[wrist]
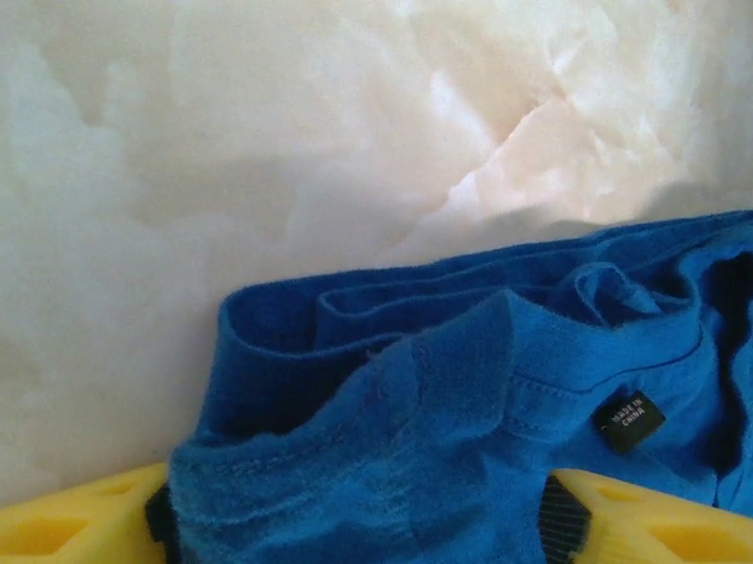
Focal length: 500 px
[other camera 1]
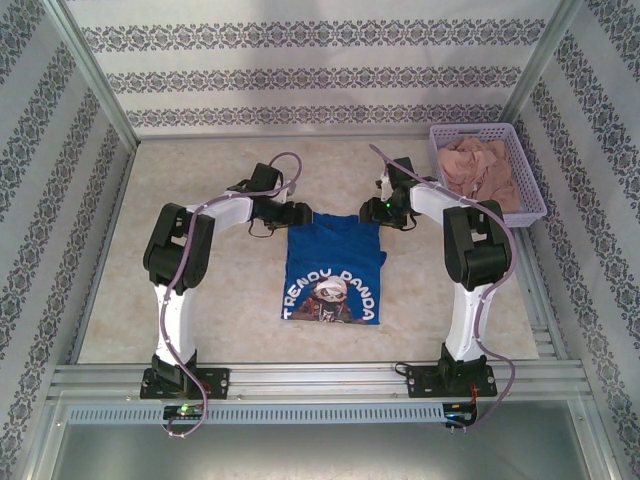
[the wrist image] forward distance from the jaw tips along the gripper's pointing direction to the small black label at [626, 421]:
0.033 metres
